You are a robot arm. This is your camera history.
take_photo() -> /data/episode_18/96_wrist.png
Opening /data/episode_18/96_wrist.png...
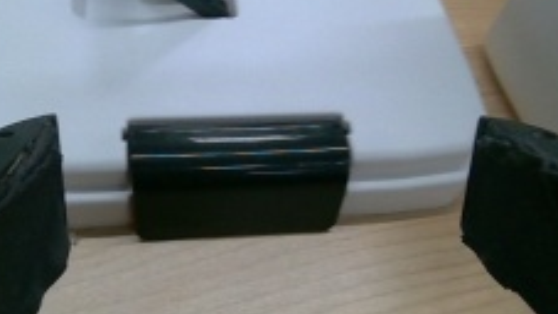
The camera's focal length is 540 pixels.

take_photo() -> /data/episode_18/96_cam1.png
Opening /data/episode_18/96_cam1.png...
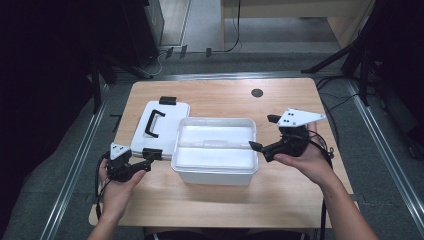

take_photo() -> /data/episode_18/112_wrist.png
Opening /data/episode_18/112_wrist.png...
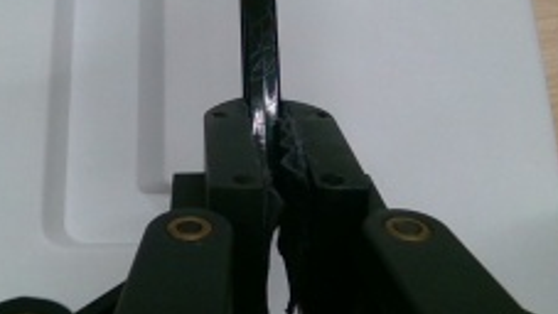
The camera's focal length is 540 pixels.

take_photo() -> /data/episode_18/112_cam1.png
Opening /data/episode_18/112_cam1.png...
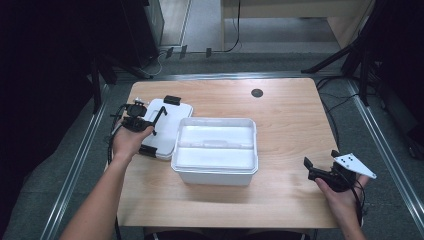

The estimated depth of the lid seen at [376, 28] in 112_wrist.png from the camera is 6.3 inches.
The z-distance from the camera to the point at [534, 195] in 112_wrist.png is 6.1 inches.
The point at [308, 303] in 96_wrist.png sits 6.6 inches from the camera.
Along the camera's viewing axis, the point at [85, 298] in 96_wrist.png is 6.2 inches out.
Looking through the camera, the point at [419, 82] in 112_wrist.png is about 6.2 inches away.
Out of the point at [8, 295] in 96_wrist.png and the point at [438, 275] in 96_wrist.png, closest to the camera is the point at [8, 295] in 96_wrist.png.
